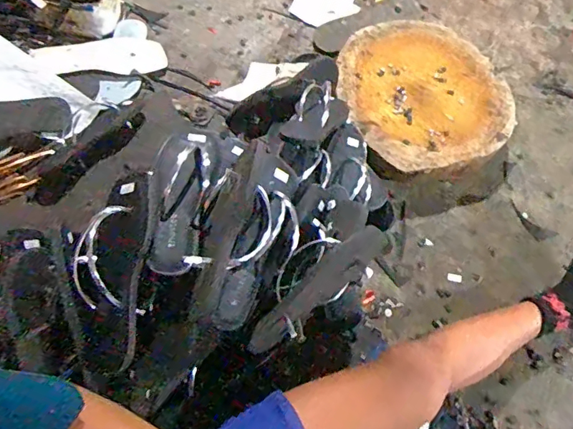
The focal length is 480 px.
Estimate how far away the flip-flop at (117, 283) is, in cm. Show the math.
Edges: (133, 171), (103, 370)
Actual size ≈ 24.0 cm
Apparent size = √((133 - 103)² + (370 - 171)²) = 201 px
Distance from the camera = focal length · actual size / apparent size = 480 · 24.0 / 201 = 57.3 cm
